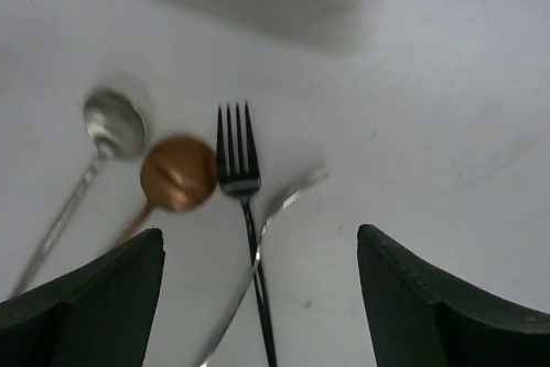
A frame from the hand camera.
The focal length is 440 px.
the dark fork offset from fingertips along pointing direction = 103 millimetres
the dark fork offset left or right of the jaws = left: 18 millimetres
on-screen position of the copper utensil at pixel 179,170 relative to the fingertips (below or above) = above
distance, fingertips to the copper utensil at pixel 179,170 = 141 millimetres
